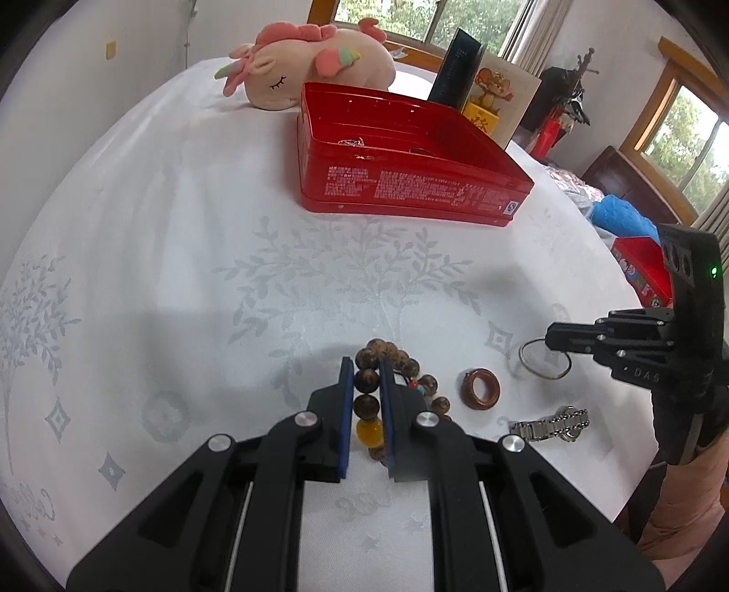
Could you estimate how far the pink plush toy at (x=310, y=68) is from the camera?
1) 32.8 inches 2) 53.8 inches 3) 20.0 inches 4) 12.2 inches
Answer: 4) 12.2 inches
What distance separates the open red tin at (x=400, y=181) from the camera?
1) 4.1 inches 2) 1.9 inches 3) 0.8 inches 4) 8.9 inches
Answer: 4) 8.9 inches
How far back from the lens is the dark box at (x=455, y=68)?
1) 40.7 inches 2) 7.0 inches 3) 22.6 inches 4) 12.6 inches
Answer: 4) 12.6 inches
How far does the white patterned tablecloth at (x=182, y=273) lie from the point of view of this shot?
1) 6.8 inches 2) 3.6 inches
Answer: 1) 6.8 inches
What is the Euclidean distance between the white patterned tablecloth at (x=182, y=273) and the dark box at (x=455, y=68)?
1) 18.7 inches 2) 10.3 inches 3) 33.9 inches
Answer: 1) 18.7 inches
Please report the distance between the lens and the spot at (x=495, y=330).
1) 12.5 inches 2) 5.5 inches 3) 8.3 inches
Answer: 3) 8.3 inches
